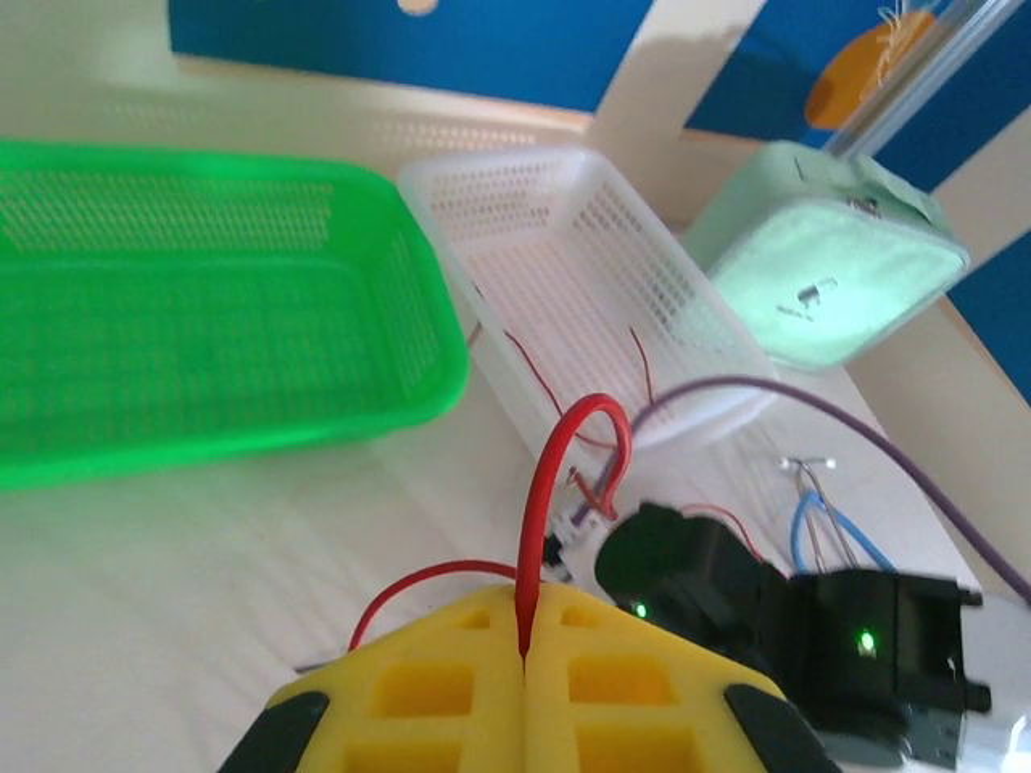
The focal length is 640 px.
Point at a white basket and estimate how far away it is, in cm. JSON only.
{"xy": [556, 256], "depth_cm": 73.1}
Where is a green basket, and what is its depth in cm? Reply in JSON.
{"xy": [205, 305], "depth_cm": 53.7}
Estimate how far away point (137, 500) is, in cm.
44.2
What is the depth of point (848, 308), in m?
0.691
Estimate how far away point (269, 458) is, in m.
0.492
